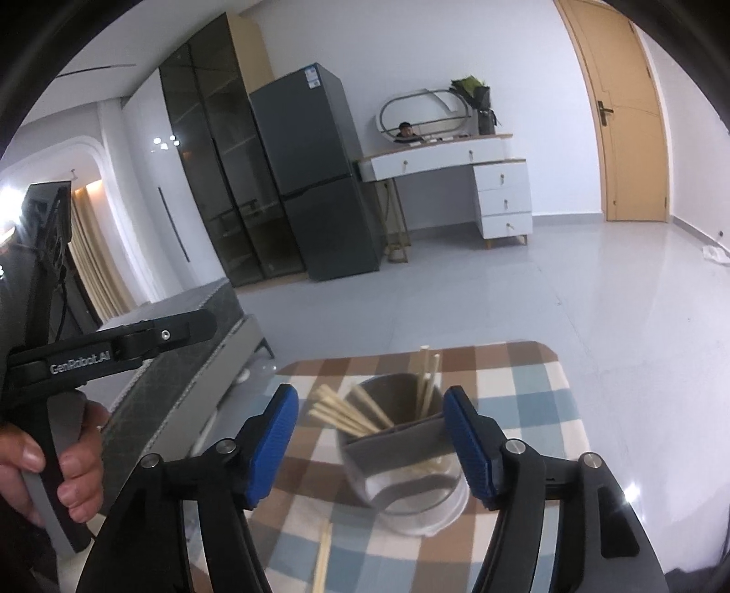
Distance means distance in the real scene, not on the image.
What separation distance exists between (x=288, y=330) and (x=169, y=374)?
2.578 feet

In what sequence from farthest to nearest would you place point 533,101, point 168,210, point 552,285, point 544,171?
point 168,210
point 544,171
point 533,101
point 552,285

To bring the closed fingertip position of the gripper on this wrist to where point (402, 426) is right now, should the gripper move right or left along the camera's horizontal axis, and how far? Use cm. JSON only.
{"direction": "right", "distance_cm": 2.7}

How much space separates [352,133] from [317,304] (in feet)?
3.917

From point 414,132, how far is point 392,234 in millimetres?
827

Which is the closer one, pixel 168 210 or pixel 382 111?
pixel 382 111

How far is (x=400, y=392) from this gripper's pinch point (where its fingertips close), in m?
0.144

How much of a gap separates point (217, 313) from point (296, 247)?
1034 mm

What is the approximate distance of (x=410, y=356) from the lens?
55.0cm

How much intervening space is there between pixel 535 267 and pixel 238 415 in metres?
1.672

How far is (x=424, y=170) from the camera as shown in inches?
56.65

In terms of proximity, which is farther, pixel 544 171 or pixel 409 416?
pixel 544 171

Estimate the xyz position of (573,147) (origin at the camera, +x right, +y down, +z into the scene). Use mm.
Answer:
(1550, -1308, 1457)

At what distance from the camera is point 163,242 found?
2.113 m

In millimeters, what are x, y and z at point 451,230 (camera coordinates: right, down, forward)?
(626, -681, 2086)

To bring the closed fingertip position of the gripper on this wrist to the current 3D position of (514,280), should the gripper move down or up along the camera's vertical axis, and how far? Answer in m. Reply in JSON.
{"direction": "up", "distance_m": 0.223}

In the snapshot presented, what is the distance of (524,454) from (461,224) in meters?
2.232

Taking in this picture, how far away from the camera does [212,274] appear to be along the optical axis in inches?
87.90

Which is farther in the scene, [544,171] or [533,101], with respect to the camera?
[544,171]

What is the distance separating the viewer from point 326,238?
1754 mm

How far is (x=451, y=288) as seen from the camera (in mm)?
1423

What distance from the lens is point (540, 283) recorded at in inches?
49.22

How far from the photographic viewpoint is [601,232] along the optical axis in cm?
153.8

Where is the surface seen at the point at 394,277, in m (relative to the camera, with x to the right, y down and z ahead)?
(0.137, -0.237, 1.703)

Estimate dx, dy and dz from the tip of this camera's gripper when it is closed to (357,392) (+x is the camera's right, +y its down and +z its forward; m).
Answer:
(-0.015, 0.037, 0.134)

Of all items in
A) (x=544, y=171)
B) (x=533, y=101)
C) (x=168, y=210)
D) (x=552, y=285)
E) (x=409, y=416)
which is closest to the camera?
(x=409, y=416)

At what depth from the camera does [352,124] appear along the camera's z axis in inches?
65.09
